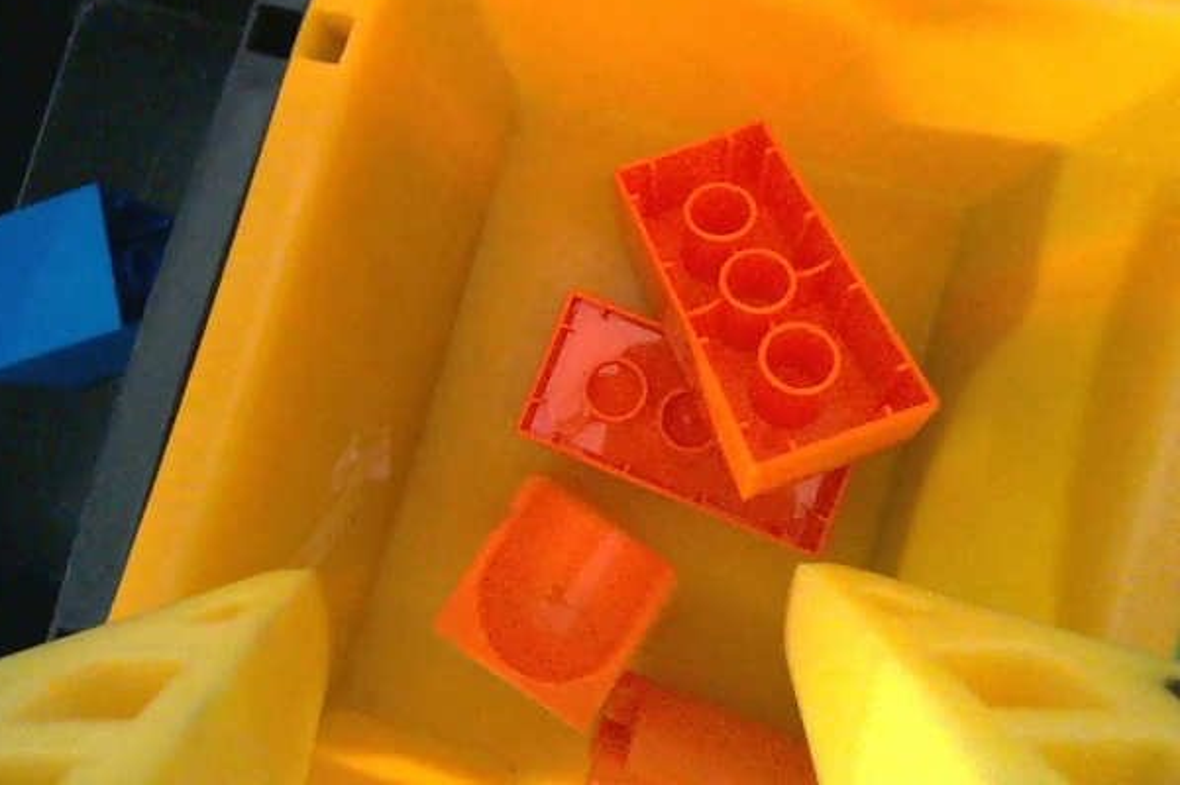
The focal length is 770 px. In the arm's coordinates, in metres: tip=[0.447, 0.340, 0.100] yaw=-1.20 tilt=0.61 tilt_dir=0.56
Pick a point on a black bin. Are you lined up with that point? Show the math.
Black bin: at (140, 59)
Spot straight below the gripper: (588, 544)
Gap right in the picture ≈ -0.115 m
Gap up in the picture ≈ 0.115 m
Picture right, in the arm's axes = (cos(yaw), sin(yaw)) = (cos(-1.20), sin(-1.20)) = (0.362, -0.932)
Picture up, in the arm's axes = (-sin(yaw), cos(yaw)) = (0.932, 0.362)
Move = gap right × picture right + gap up × picture up = -0.115 × (0.362, -0.932) + 0.115 × (0.932, 0.362) = (0.066, 0.149) m
Goal = tip + move = (0.447, 0.340) + (0.066, 0.149) = (0.513, 0.489) m
Distance to move = √(0.066² + 0.149²) = 0.163 m
Lined up (within 0.02 m)? 0.163 ≥ 0.02, so no
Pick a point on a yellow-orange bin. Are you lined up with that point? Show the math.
Yellow-orange bin: at (415, 79)
Spot straight below the gripper: (588, 544)
Gap right in the picture ≈ -0.022 m
Gap up in the picture ≈ 0.073 m
Picture right, in the arm's axes = (cos(yaw), sin(yaw)) = (cos(-1.20), sin(-1.20)) = (0.362, -0.932)
Picture up, in the arm's axes = (-sin(yaw), cos(yaw)) = (0.932, 0.362)
Move = gap right × picture right + gap up × picture up = -0.022 × (0.362, -0.932) + 0.073 × (0.932, 0.362) = (0.060, 0.047) m
Goal = tip + move = (0.447, 0.340) + (0.060, 0.047) = (0.507, 0.387) m
Distance to move = √(0.060² + 0.047²) = 0.076 m
Lined up (within 0.02 m)? 0.076 ≥ 0.02, so no
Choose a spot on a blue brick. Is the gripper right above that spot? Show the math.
Blue brick: at (32, 285)
Spot straight below the gripper: (588, 544)
Gap right in the picture ≈ -0.113 m
Gap up in the picture ≈ 0.051 m
Picture right, in the arm's axes = (cos(yaw), sin(yaw)) = (cos(-1.20), sin(-1.20)) = (0.362, -0.932)
Picture up, in the arm's axes = (-sin(yaw), cos(yaw)) = (0.932, 0.362)
Move = gap right × picture right + gap up × picture up = -0.113 × (0.362, -0.932) + 0.051 × (0.932, 0.362) = (0.007, 0.124) m
Goal = tip + move = (0.447, 0.340) + (0.007, 0.124) = (0.454, 0.464) m
Distance to move = √(0.007² + 0.124²) = 0.124 m
Lined up (within 0.02 m)? 0.124 ≥ 0.02, so no
